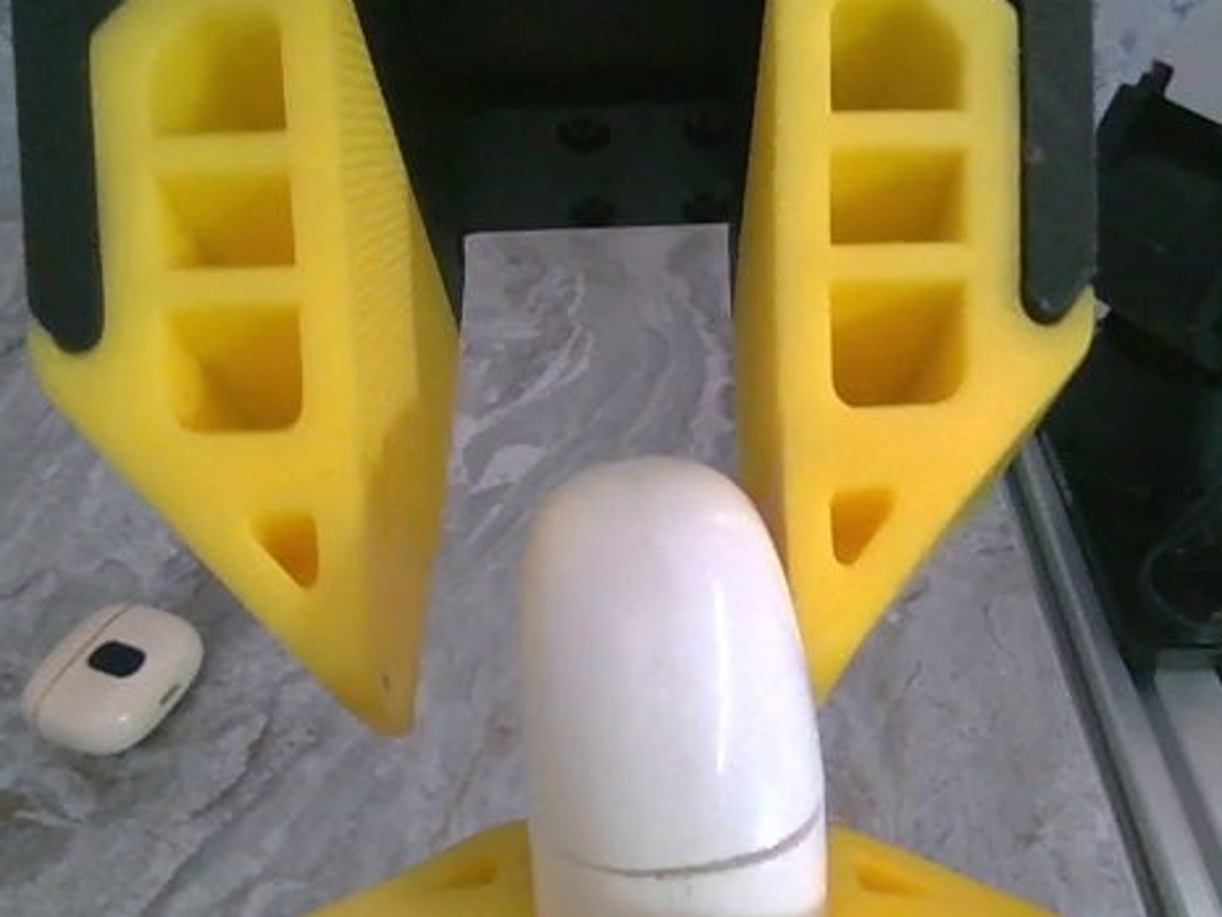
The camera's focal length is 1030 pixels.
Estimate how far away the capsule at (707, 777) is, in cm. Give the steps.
Actual size ~ 1.8 cm
Edge pixels: (532, 790), (821, 770)
Size in pixels = sqrt((821 - 532)**2 + (790 - 770)**2) = 290 px
Depth = focal length * actual size / size in pixels = 1030 * 1.8 / 290 = 6.4 cm
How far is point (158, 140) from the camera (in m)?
0.084
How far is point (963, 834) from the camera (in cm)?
30.8
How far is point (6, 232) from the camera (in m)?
0.585
